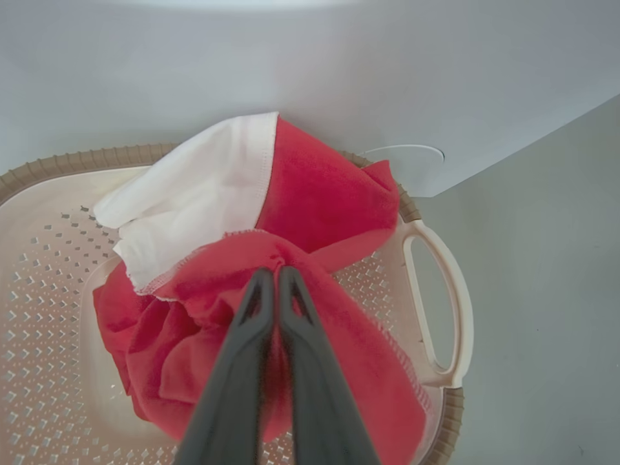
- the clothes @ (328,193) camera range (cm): 23
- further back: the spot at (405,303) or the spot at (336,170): spot at (405,303)
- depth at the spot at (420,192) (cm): 37
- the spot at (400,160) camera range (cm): 29
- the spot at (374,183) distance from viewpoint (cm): 24
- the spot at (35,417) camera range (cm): 18
